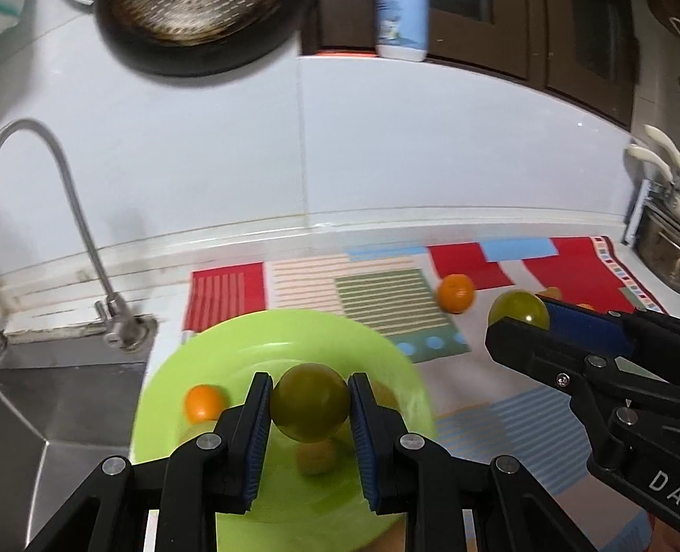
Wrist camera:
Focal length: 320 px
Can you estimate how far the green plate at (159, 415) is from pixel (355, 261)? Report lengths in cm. 27.2 cm.
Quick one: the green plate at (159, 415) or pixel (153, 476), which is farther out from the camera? The green plate at (159, 415).
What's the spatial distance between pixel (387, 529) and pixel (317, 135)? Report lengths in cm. 35.9 cm.
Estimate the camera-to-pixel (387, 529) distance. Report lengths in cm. 15.3 cm.
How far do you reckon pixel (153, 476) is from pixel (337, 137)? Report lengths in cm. 34.3 cm.
